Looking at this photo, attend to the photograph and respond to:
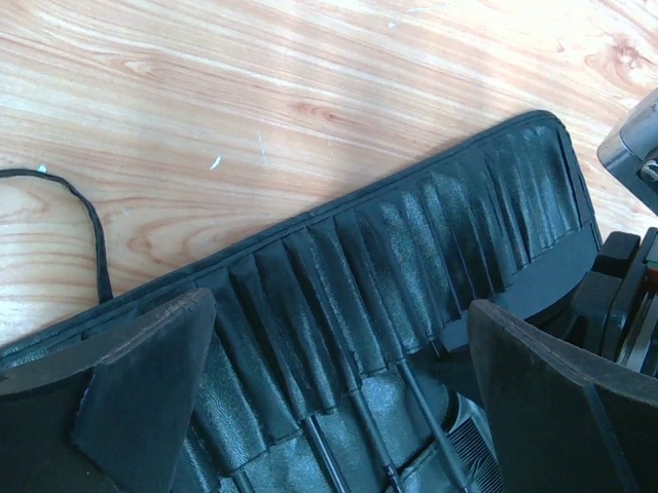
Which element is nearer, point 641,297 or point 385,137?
point 641,297

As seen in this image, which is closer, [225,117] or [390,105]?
[225,117]

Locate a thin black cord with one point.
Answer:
(94,221)

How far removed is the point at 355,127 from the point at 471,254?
0.098m

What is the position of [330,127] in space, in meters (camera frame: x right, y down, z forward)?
(0.001, -0.059, 0.222)

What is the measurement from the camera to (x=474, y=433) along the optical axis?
25.7cm

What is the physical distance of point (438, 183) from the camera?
0.806 feet

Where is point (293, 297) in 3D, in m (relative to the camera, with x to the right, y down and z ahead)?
(-0.016, 0.023, 0.204)

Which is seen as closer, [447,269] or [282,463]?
[282,463]

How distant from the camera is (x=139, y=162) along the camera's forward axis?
182 mm

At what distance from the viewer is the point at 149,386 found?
0.331 ft

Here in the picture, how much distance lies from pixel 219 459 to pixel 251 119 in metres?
0.150

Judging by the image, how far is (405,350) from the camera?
234 millimetres

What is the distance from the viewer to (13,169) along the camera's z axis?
16.2 centimetres

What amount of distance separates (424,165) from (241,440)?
0.165m

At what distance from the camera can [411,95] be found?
24.6 cm

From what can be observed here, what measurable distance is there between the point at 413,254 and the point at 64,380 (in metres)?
0.186

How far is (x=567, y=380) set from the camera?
81 mm
